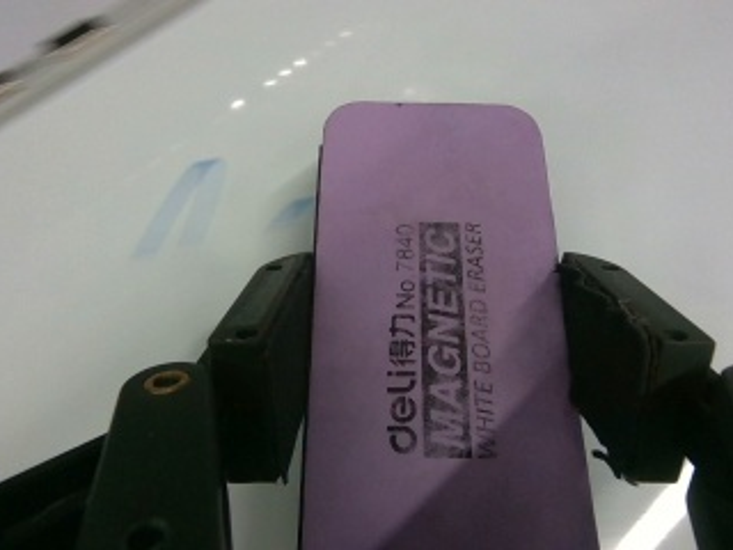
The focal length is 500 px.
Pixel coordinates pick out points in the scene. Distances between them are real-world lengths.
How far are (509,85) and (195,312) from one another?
0.379ft

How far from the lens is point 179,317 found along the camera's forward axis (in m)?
0.13

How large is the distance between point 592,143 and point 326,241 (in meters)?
0.10

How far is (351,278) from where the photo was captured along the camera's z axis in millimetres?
90

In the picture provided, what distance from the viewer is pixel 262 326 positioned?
71mm

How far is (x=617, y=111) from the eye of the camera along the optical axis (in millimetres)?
148

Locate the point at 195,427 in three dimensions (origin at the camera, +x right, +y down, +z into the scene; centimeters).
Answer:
(-2.0, 1.8, 5.9)

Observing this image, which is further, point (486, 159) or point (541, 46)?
point (541, 46)

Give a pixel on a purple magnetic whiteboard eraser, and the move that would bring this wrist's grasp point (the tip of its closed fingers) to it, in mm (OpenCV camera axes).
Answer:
(436, 333), offset (-3, 3, -27)

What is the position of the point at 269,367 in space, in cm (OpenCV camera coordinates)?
(-1.3, 1.3, 6.9)

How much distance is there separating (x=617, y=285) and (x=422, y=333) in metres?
0.03

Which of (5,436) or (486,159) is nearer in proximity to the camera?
(486,159)

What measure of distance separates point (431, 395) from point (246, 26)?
0.14 meters

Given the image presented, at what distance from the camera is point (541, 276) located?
9.0 cm

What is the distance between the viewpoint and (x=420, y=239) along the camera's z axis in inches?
3.67

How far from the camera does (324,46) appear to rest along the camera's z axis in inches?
6.47

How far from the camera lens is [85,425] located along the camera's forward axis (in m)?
0.12

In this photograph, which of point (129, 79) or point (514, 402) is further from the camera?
point (129, 79)
